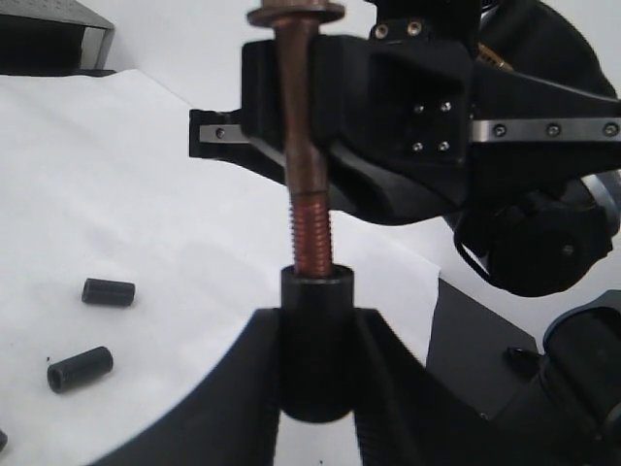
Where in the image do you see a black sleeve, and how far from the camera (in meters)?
(315,340), 0.105 meters

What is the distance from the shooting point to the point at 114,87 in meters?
0.698

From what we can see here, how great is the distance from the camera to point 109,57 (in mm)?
829

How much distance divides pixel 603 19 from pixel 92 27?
0.719 meters

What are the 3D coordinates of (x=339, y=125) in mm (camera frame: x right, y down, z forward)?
(6, -18, 99)

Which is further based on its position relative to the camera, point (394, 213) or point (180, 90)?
point (180, 90)

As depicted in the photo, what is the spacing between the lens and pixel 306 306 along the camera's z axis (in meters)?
0.105

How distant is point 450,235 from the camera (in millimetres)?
698

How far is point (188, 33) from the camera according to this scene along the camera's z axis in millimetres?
765

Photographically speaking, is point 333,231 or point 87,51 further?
point 87,51

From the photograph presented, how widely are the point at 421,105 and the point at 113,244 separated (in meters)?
0.343

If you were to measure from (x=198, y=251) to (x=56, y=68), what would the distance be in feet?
1.407

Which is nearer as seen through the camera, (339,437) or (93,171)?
(339,437)

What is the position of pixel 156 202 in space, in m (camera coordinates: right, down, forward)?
(-0.161, -0.010, 0.501)

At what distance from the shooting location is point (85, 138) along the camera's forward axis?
1.775ft

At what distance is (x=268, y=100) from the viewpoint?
99 millimetres

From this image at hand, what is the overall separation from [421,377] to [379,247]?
600 millimetres

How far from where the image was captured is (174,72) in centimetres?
79.2
